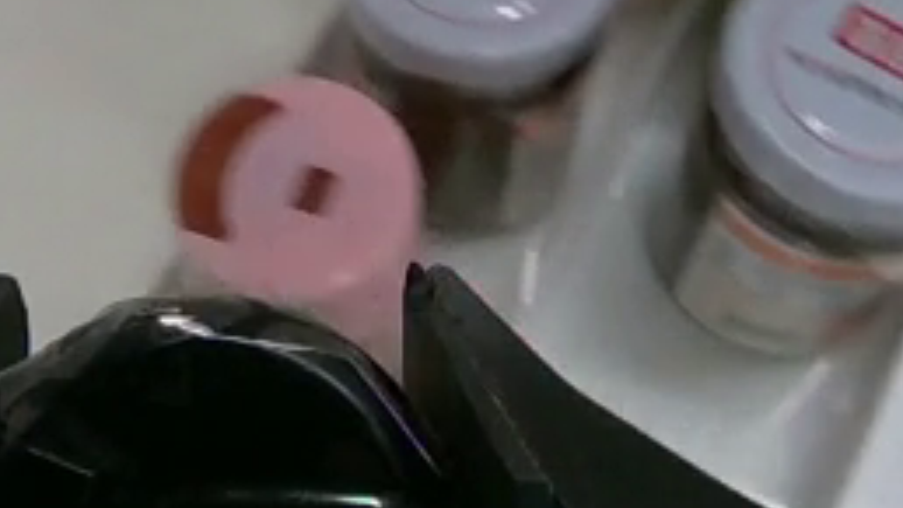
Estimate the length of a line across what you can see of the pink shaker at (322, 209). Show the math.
True size ≈ 4.8 cm
Endpoints: (183, 148), (414, 249)
Size in pixels = √((414 - 183)² + (249 - 148)²) = 252 px
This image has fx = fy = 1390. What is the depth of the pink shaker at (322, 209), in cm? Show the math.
Distance from the camera = focal length · true size / size in pixels = 1390 · 4.8 / 252 = 26.5 cm
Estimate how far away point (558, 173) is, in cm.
34.7
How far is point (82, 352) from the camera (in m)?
0.115
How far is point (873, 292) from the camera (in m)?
0.302
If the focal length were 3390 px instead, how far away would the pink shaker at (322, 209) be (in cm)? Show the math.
Distance from the camera = focal length · true size / size in pixels = 3390 · 4.8 / 252 = 64.6 cm
